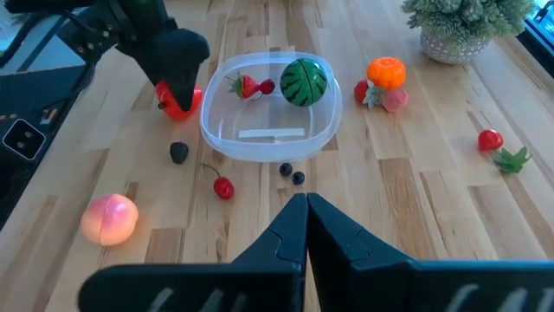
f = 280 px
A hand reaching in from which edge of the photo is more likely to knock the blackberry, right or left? left
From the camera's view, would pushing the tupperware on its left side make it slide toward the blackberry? no
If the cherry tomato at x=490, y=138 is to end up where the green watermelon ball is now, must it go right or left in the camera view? left
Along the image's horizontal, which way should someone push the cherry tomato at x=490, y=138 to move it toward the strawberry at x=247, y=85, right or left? left
